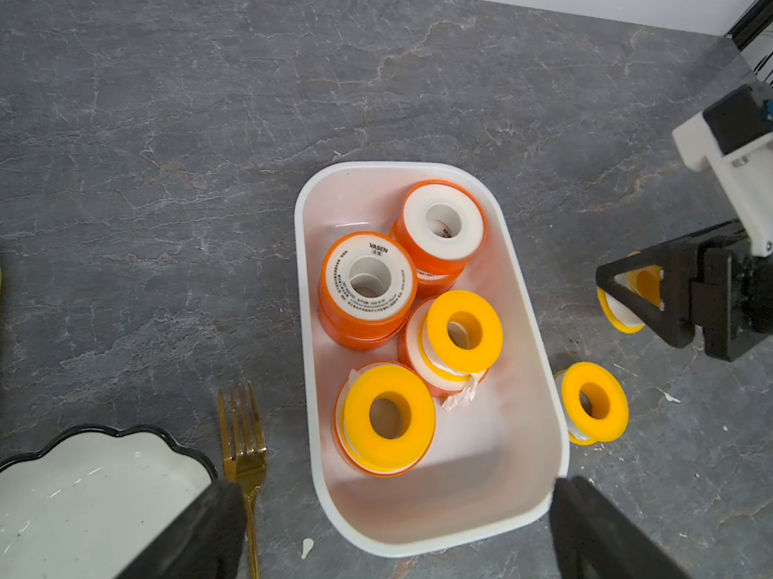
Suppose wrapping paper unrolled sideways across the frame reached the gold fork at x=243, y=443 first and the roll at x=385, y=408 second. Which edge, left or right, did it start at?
left
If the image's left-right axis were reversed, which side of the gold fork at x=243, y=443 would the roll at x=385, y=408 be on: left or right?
left
